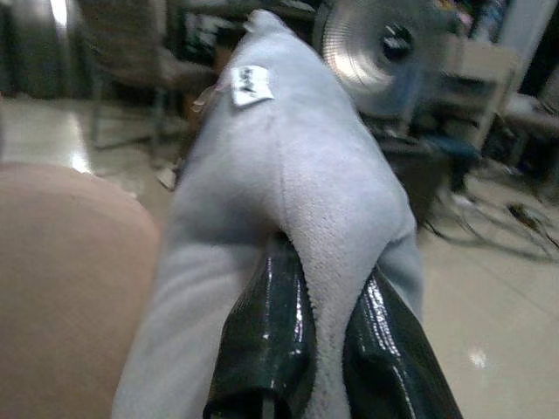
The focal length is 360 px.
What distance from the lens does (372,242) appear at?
72 mm

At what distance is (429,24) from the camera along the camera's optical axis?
970mm

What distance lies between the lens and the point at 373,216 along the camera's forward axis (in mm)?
77

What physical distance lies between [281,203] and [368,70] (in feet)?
3.266

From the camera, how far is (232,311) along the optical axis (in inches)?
2.55

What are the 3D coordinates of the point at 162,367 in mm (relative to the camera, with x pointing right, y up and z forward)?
(-32, -42, 95)

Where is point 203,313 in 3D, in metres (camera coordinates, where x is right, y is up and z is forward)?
(-0.022, -0.029, 0.098)

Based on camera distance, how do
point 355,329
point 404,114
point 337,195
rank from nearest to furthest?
point 355,329, point 337,195, point 404,114

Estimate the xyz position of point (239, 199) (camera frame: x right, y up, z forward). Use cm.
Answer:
(-1.3, 0.3, 11.1)

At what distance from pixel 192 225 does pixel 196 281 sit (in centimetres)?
2.5

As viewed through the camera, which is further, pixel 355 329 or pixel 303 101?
pixel 303 101

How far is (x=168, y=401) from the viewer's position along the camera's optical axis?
0.287 feet

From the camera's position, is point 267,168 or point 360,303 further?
point 267,168

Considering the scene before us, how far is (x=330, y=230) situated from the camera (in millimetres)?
72

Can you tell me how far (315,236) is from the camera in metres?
0.072

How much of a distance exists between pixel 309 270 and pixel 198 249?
0.062 m

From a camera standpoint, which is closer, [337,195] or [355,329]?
[355,329]

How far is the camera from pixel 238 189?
0.365 feet

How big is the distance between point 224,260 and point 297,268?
0.049m

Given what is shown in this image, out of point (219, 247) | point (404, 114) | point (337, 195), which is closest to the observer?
point (337, 195)

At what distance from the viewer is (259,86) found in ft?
0.520

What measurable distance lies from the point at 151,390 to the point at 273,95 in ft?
0.369

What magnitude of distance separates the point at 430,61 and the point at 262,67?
0.981m
